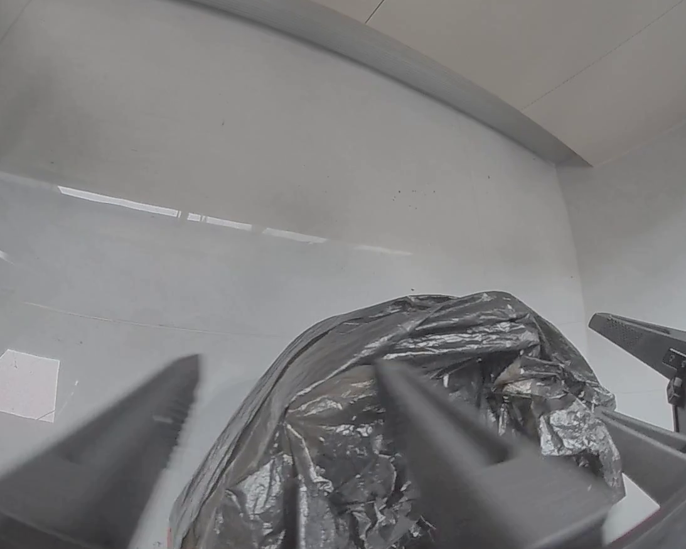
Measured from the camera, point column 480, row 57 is 427mm away.
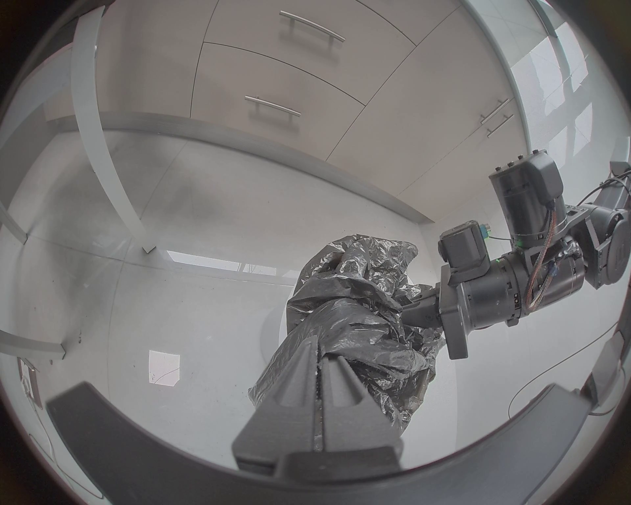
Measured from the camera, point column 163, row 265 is 287mm away.
